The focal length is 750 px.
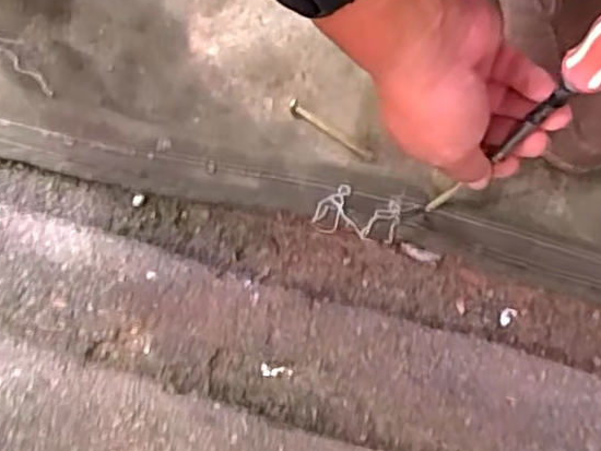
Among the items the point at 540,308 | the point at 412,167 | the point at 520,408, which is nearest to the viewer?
the point at 520,408

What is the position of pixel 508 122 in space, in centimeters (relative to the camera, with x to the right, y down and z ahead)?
(12.5, -6.2, 45.9)

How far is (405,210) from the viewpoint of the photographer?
51.3 cm

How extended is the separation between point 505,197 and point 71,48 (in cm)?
34.0

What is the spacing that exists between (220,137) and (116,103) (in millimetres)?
84

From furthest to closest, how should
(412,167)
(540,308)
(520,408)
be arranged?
(412,167) → (540,308) → (520,408)

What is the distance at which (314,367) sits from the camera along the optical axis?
45.9 cm

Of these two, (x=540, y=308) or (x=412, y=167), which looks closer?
(x=540, y=308)

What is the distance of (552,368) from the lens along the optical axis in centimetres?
46.4

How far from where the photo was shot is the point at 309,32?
0.587 meters

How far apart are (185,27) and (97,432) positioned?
0.321 m

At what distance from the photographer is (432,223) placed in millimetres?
511

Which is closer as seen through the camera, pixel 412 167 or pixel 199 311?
pixel 199 311

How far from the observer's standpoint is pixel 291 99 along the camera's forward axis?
57.3 cm

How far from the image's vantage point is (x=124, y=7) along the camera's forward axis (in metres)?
0.585

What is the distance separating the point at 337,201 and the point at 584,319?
0.179 meters

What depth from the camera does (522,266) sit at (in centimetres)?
51.2

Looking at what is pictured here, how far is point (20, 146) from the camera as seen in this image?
1.734 ft

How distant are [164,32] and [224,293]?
0.749 feet

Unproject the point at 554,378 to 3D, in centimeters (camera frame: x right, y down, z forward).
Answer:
(15.4, 9.3, 46.1)

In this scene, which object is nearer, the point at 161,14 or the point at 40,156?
the point at 40,156

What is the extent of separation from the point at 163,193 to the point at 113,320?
102 millimetres

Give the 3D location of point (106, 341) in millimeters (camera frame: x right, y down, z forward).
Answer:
(-120, 72, 459)
